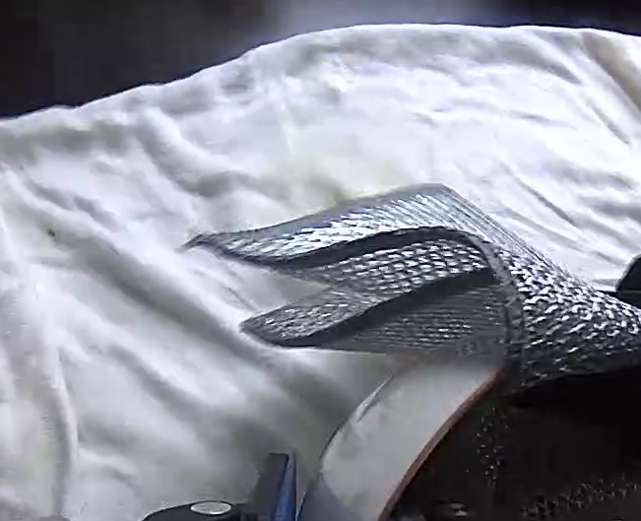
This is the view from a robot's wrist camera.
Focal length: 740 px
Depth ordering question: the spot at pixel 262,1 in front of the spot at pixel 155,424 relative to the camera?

No.

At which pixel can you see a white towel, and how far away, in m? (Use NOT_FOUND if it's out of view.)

143,231, 0.27 meters

